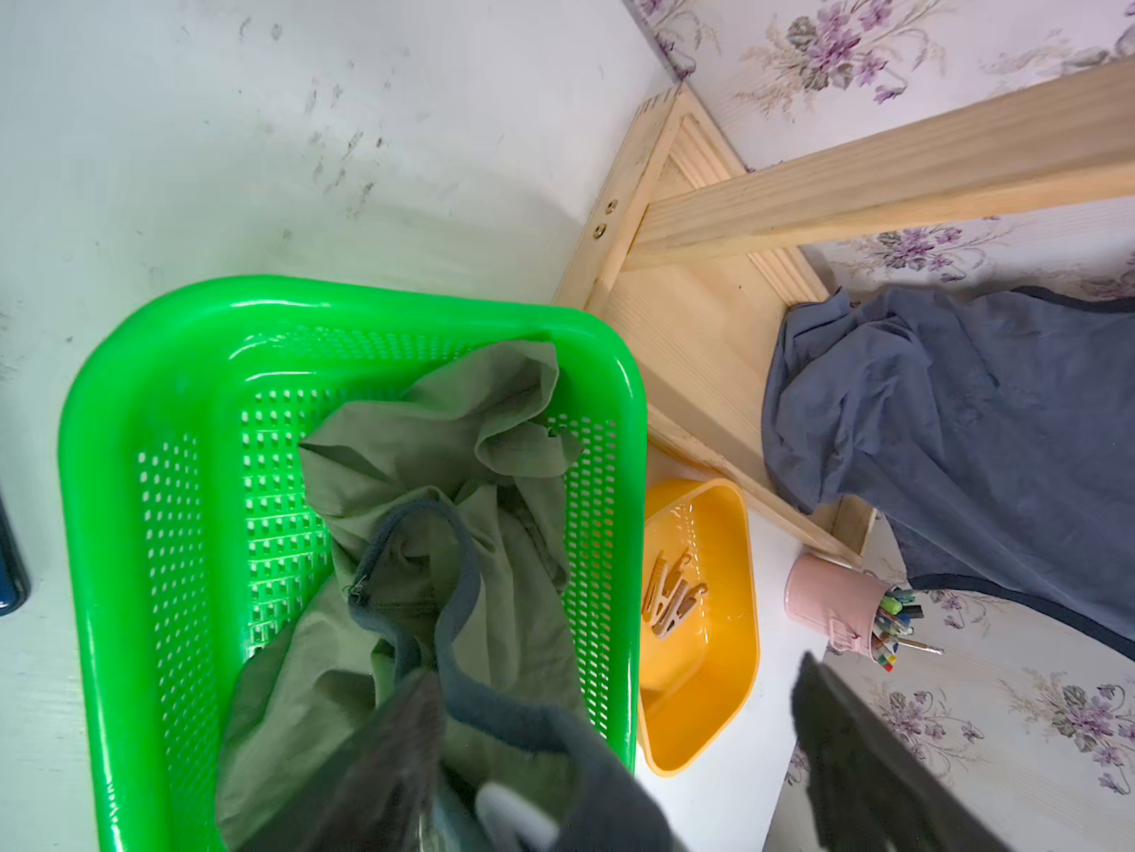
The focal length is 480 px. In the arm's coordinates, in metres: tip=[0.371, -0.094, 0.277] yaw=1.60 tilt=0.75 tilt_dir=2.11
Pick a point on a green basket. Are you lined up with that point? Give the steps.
Green basket: pixel (196, 537)
Going straight down, the gripper lands at: (364, 472)
Offset right in the image: about -0.077 m
Offset up in the image: about -0.020 m
Image right, in the arm's axes = (cos(yaw), sin(yaw)) = (cos(1.60), sin(1.60)) = (-0.029, 1.000)
Image up, in the arm's axes = (-sin(yaw), cos(yaw)) = (-1.000, -0.029)
Move = offset right * image right + offset up * image up = -0.077 * (-0.029, 1.000) + (-0.020) * (-1.000, -0.029) = (0.022, -0.076) m
Target = tip + move = (0.371, -0.094) + (0.022, -0.076) = (0.393, -0.170) m
Distance to move = sqrt(0.022^2 + (-0.076)^2) = 0.079 m
Lined up (within 0.02 m)? 0.079 >= 0.02, so no
